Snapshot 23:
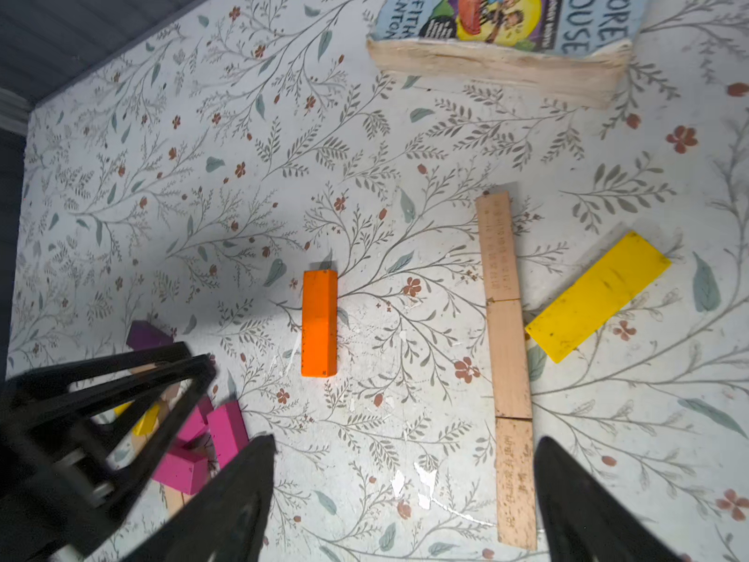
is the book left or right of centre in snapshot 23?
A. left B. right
B
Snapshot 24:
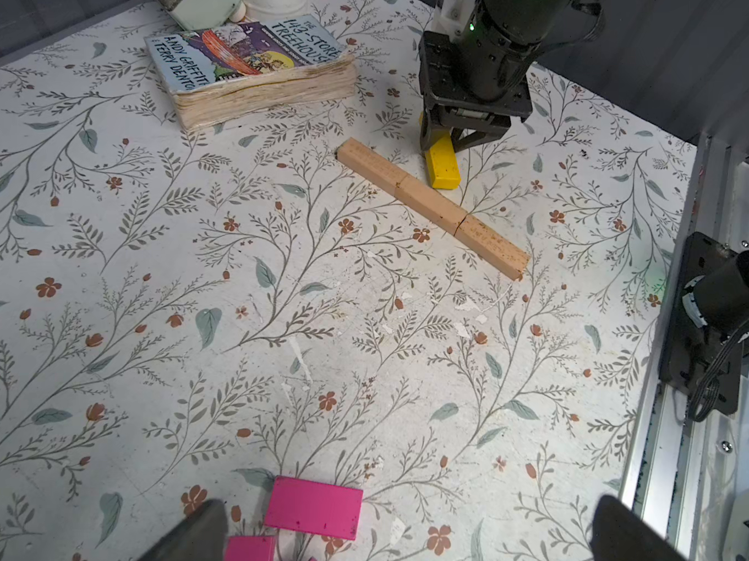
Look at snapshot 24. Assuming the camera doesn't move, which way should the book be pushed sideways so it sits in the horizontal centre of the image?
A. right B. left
A
